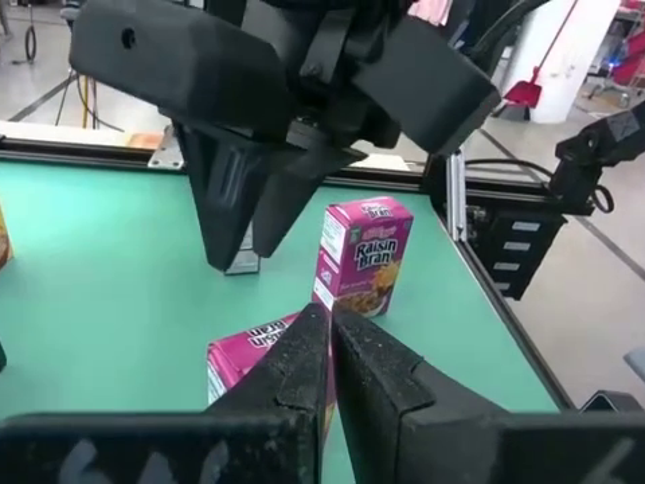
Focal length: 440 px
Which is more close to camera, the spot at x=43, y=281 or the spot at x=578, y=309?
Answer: spot at x=43, y=281
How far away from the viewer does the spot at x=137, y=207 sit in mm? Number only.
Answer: 564
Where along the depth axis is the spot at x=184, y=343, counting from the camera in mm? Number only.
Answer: 393
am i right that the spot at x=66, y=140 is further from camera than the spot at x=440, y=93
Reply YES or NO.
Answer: YES
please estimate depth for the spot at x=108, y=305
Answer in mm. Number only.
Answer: 415
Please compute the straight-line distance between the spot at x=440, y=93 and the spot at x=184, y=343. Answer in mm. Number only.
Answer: 323
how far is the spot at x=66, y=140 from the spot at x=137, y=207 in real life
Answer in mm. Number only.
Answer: 253
